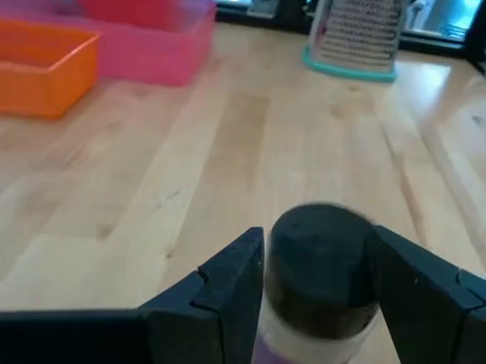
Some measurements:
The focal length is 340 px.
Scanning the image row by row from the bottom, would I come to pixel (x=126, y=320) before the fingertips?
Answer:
yes
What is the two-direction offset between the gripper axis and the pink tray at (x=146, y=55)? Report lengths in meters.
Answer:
left 0.170, then up 0.056
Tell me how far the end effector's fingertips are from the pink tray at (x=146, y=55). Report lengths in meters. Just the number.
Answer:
0.368
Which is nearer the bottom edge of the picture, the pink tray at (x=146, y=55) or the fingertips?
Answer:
the fingertips
